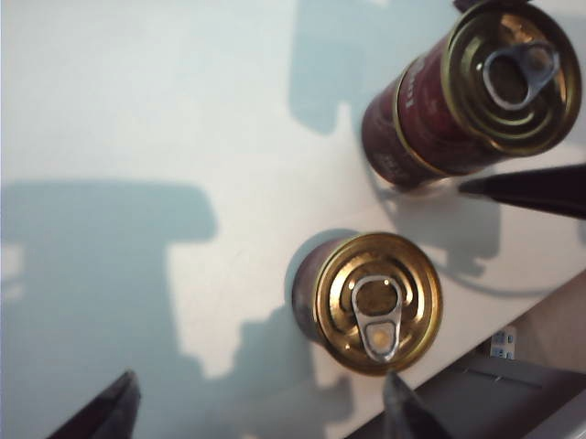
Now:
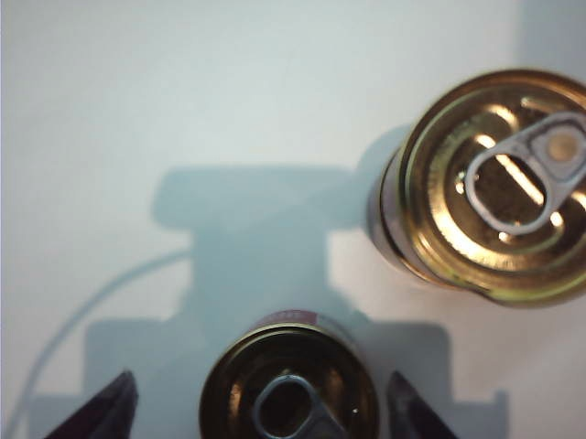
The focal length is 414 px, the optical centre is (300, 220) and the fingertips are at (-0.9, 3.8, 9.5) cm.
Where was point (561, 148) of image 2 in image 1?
[538, 61]
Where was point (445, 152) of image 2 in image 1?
[472, 47]
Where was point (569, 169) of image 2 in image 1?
[542, 75]
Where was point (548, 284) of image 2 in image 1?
[526, 144]
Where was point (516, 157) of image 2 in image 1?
[512, 60]
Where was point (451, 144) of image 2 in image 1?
[476, 42]
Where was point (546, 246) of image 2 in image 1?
[525, 121]
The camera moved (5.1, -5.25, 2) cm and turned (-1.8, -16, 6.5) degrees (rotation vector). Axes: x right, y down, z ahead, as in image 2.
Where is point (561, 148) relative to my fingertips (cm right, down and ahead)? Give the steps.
Same point in image 1: (538, 61)
Lens distortion: small
With the camera's turn undone = (538, 61) rotated by (1.8, 16, -6.5) degrees = (705, -35)
Disparity in y = -35 - 148 = -183 px
Pixels from centre = -35 - 220 = -255 px
Depth = (focal length * move down - pixels from centre * move ahead) / disparity = (414 * (-5.25) - (-255) * 2) / (-183) = (-2173.5 - (-510)) / (-183) = -1663.5 / (-183) = 9.1 cm
Right of the camera = (x - centre x) * depth / focal length = (561 - 300) * 9.1 / 414 = 5.7 cm
Down from the camera = (y - centre y) * depth / focal length = (148 - 220) * 9.1 / 414 = -1.6 cm
Offset = (right, down, depth) - fingertips = (5.7, -1.6, 9.1) - (-0.9, 3.8, 9.5) = (6.6, -5.4, -0.4) cm
Between the fingers? no
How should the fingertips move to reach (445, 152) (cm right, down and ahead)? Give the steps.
Same point in image 1: (472, 47)
Lens distortion: small
With the camera's turn undone = (472, 47) rotated by (1.8, 16, -6.5) degrees = (606, -30)
Disparity in y = -30 - 152 = -182 px
Pixels from centre = -30 - 220 = -250 px
Depth = (focal length * move down - pixels from centre * move ahead) / disparity = (414 * (-5.25) - (-250) * 2) / (-182) = (-2173.5 - (-500)) / (-182) = -1673.5 / (-182) = 9.2 cm
Right of the camera = (x - centre x) * depth / focal length = (445 - 300) * 9.2 / 414 = 3.2 cm
Down from the camera = (y - centre y) * depth / focal length = (152 - 220) * 9.2 / 414 = -1.5 cm
Offset = (right, down, depth) - fingertips = (3.2, -1.5, 9.2) - (-0.9, 3.8, 9.5) = (4.1, -5.3, -0.3) cm
Between the fingers? no
